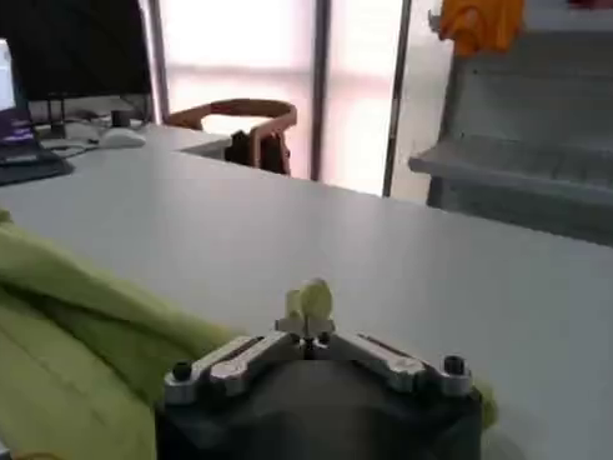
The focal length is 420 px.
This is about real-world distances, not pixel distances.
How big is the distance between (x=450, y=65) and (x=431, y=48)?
0.116 meters

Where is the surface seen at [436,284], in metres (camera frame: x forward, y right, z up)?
(0.433, 0.135, -0.057)

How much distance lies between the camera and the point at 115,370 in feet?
0.993

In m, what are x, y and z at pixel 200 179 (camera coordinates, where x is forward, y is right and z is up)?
(0.758, -0.196, 0.093)

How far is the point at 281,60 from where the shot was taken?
2.068 m

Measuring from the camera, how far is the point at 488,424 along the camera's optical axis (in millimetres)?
263

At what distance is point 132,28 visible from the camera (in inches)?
46.52

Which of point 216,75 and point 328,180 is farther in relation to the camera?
point 216,75

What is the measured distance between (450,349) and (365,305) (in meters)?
0.086

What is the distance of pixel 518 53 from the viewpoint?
1.275m

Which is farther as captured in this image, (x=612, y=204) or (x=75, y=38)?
(x=75, y=38)

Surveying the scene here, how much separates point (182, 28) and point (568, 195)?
7.260ft

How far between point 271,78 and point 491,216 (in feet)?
4.244

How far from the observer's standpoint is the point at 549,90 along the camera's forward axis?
126.0 cm

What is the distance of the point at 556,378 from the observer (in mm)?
313

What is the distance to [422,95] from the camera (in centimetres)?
158.8

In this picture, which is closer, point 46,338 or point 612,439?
point 612,439
